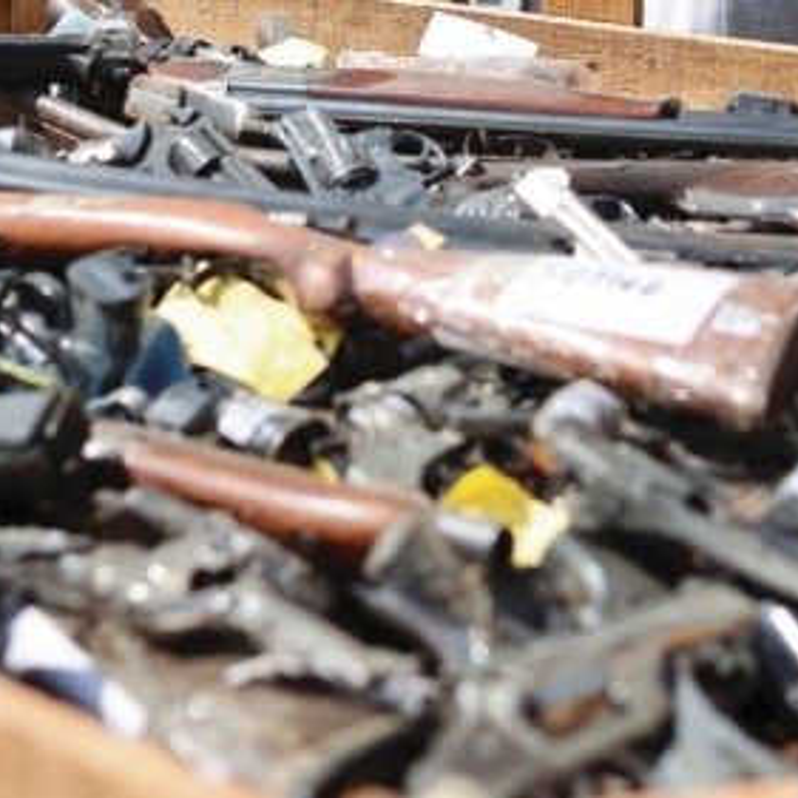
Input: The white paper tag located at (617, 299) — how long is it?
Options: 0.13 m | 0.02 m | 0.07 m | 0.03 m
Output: 0.13 m
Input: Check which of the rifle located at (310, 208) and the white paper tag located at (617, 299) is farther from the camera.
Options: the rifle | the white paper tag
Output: the rifle
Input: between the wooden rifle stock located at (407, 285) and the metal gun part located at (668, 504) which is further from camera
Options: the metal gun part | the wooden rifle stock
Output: the wooden rifle stock
